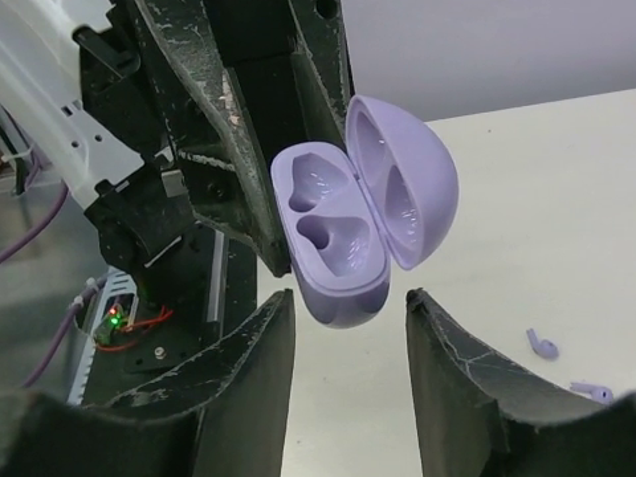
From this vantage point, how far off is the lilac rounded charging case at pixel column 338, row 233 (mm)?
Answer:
121 millimeters.
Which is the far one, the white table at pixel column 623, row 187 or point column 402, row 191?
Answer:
The white table at pixel column 623, row 187.
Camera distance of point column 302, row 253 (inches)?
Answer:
4.6 inches.
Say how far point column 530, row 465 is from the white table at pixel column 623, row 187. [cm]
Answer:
61.3 centimeters.
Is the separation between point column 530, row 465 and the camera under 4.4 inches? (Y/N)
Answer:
Y.
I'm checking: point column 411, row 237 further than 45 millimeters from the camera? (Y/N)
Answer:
Y.
